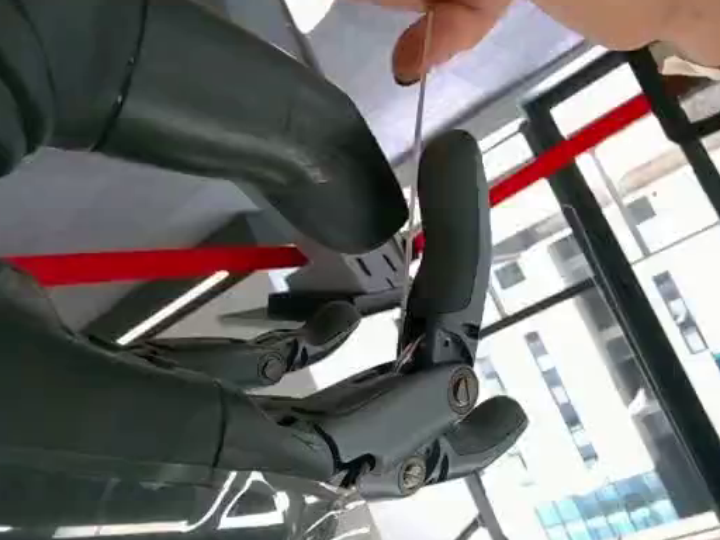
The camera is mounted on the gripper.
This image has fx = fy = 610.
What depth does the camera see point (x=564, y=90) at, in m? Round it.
Point (x=564, y=90) sits about 3.11 metres away.

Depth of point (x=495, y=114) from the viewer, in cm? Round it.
Approximately 319 centimetres.

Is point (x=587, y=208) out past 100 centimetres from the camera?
Yes

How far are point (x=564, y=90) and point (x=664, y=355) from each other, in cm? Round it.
145 centimetres or so.

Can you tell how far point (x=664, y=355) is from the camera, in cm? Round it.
Its depth is about 285 centimetres.

